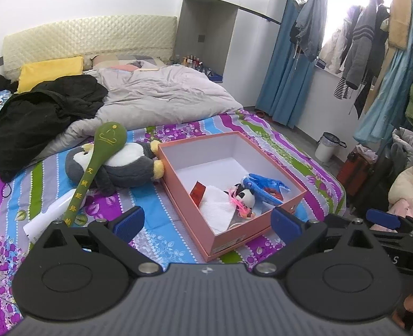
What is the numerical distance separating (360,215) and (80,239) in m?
1.975

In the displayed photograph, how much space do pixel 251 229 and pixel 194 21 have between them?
224.5cm

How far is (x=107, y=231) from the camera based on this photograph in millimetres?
80

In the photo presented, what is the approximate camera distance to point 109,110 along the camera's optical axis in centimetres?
73.3

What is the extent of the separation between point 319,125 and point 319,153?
40.8 centimetres

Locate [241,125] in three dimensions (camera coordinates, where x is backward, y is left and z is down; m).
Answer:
(-1.008, -0.183, -0.218)

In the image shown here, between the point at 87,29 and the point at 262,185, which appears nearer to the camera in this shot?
the point at 262,185

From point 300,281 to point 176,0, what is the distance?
2.375m

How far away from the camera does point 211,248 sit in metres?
0.401

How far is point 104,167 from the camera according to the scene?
51.7 cm

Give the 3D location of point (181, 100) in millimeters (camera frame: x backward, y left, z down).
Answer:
(-1004, 134, -355)

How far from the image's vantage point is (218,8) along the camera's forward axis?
1.674 m

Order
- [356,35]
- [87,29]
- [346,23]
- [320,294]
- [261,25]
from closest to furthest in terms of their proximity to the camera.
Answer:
[320,294] → [356,35] → [346,23] → [87,29] → [261,25]

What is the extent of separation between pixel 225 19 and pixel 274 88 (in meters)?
1.104

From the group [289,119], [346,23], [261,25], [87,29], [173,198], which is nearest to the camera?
[173,198]

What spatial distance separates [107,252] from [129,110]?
2.601 ft

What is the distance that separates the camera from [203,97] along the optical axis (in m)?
1.107

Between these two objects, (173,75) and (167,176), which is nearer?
(167,176)

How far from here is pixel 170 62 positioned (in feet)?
6.428

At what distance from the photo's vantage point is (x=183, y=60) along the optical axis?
79.74 inches

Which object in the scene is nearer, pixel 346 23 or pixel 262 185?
pixel 262 185

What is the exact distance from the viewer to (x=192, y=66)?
201.2cm

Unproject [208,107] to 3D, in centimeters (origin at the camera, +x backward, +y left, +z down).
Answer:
(-100.6, -0.8, -31.2)
